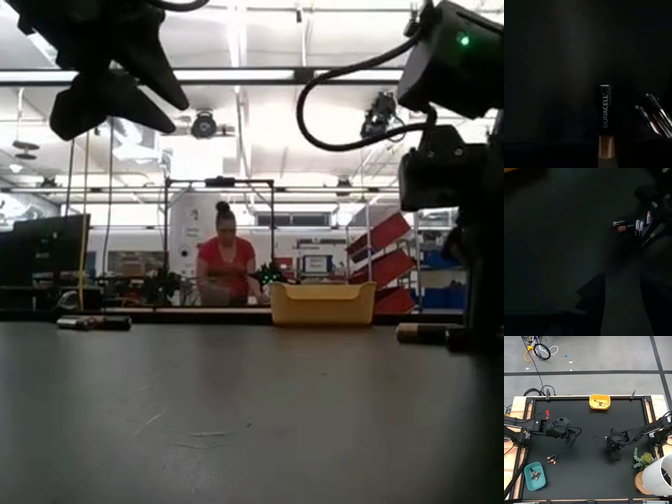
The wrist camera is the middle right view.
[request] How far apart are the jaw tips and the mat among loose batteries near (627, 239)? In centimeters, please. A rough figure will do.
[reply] 26 centimetres
